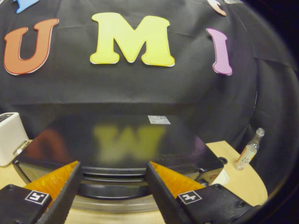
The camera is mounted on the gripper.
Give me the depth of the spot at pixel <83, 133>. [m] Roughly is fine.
That's 0.21 m.
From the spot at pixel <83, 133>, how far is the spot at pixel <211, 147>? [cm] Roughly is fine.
About 54 cm apart.
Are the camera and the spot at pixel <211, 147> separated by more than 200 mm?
Yes
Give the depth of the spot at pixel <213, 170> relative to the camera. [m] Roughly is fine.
Roughly 0.15 m from the viewpoint.
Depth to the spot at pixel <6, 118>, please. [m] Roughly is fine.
It's about 0.24 m away.
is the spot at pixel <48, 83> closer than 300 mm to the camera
No
